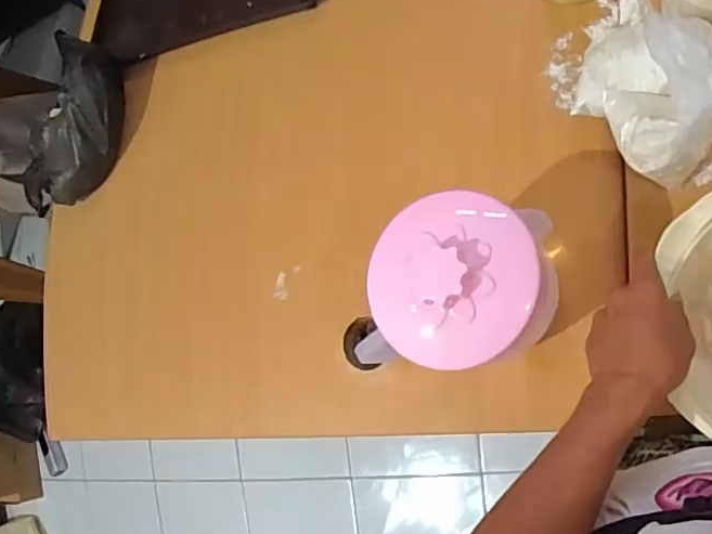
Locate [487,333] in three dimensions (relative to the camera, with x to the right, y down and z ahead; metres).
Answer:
(0.086, 0.044, 0.428)

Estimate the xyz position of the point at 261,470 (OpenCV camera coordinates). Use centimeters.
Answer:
(-23.7, 44.7, 149.5)

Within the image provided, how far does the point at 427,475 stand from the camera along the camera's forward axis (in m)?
1.356

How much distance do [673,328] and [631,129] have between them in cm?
16.0

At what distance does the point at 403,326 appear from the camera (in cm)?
45.3

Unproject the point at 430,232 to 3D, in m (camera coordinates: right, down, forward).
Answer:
(0.049, -0.022, 0.442)

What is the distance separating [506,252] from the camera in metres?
0.426

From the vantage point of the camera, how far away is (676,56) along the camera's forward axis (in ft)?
1.405

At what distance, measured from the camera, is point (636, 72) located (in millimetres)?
504

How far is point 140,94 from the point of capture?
2.608 ft

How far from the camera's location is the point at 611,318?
441 millimetres

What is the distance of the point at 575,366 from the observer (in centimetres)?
53.6

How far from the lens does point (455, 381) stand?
0.580 metres
